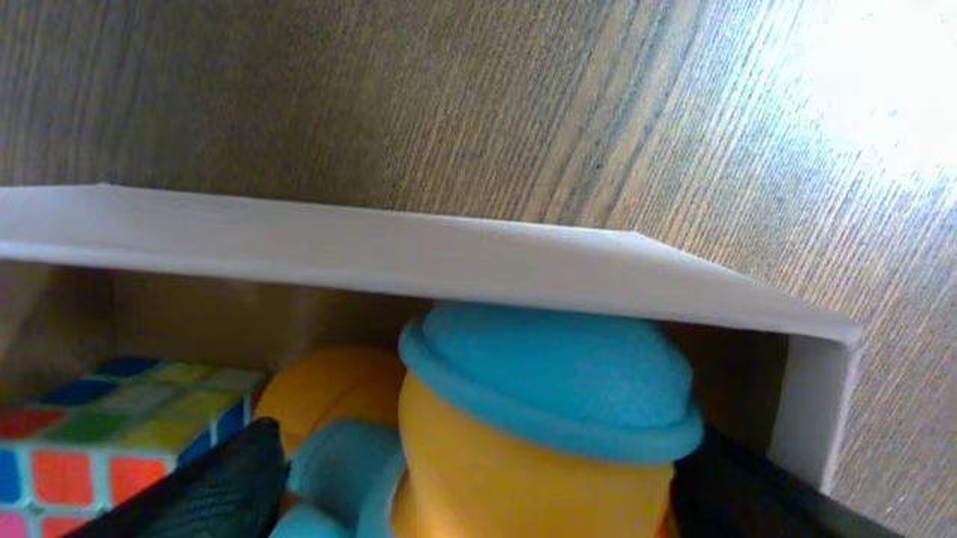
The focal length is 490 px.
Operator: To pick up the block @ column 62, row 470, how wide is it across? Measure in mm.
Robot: 15 mm
